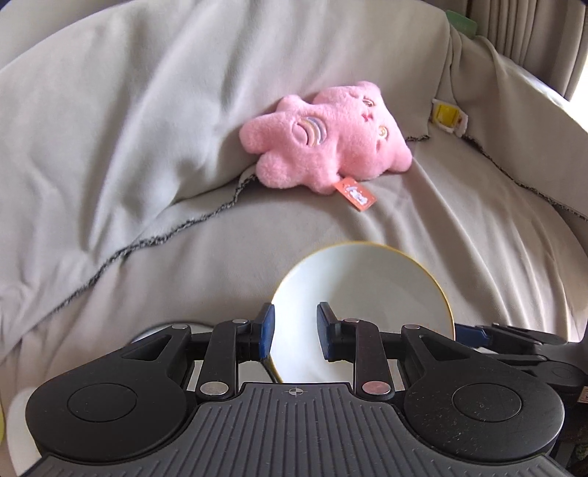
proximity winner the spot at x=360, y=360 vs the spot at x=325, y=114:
spot at x=360, y=360
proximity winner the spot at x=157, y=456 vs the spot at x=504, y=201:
spot at x=157, y=456
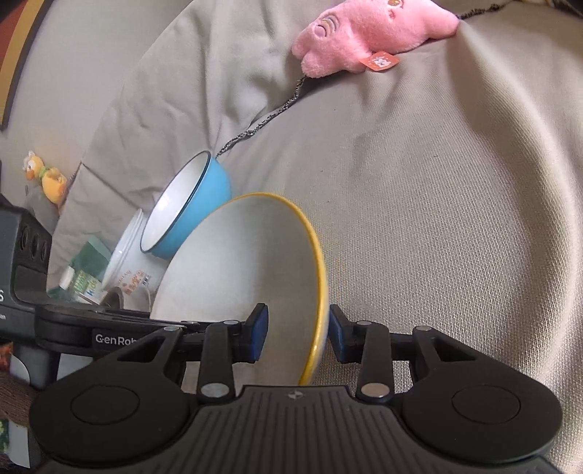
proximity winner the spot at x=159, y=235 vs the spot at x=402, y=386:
spot at x=402, y=386
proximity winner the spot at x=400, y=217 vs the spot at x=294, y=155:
spot at x=400, y=217
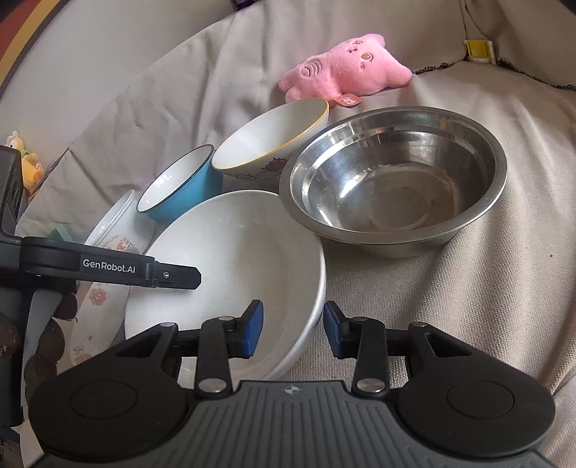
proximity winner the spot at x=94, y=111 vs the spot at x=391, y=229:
spot at x=391, y=229
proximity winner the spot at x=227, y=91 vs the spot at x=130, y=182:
spot at x=227, y=91
